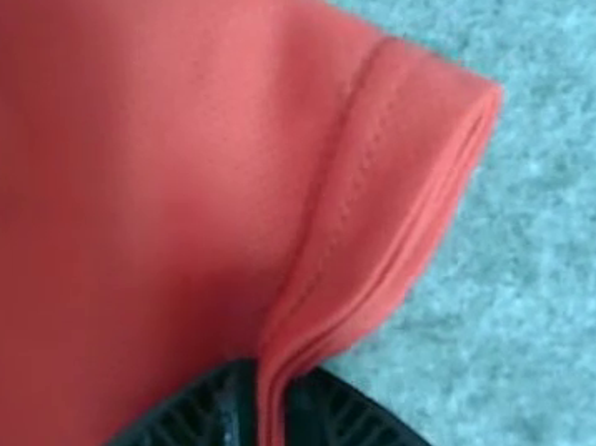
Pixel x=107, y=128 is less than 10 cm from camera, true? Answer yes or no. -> No
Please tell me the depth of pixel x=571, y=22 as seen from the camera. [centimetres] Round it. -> Approximately 13 cm
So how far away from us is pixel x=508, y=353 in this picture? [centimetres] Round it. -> Approximately 13 cm
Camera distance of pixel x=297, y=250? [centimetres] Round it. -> Approximately 12 cm
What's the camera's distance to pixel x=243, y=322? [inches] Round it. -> Approximately 5 in
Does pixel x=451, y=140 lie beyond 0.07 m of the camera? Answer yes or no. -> Yes
